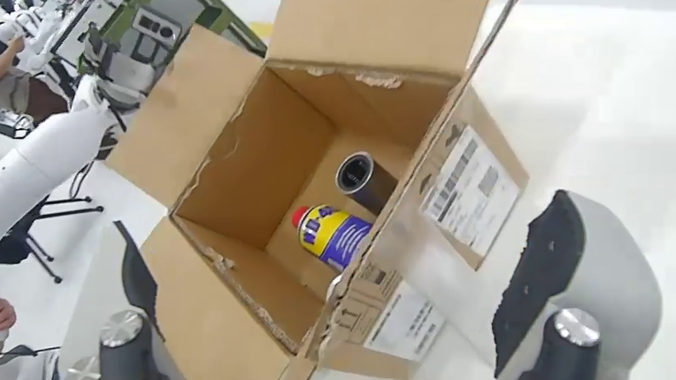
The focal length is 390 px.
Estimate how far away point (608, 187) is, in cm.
33.5
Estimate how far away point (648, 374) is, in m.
0.264
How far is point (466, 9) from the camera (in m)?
0.280
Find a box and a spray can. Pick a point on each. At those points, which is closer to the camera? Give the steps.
Box: pixel (239, 140), depth: about 51.8 cm
Spray can: pixel (330, 233), depth: about 42.8 cm
Compare the depths: 42.8 < 51.8
Closer: spray can
